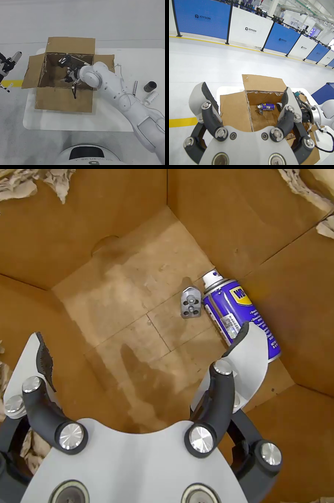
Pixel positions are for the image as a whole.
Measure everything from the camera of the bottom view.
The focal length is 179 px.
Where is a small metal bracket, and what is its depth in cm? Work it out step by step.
Pixel: (191, 307)
Endpoints: (180, 301), (201, 301)
Size in the image = 201 - 180 = 21 px
Real size ≈ 2.5 cm
Depth = focal length · real size / size in the image = 179 · 2.5 / 21 = 21.3 cm
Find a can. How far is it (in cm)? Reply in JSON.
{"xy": [234, 308], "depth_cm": 18.3}
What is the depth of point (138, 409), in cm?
23.9
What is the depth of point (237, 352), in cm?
7.9
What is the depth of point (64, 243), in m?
0.201
